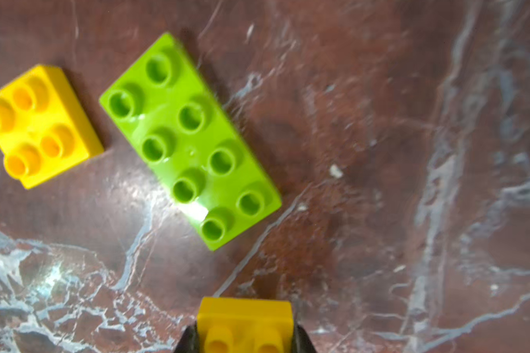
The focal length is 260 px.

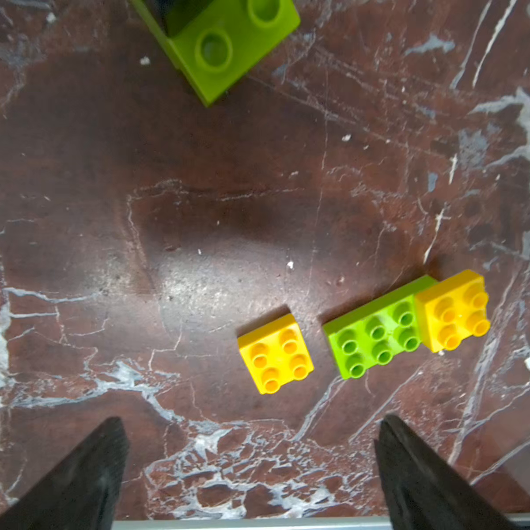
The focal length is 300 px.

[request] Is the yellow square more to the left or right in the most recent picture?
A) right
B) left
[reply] A) right
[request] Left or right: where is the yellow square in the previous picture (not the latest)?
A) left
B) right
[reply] A) left
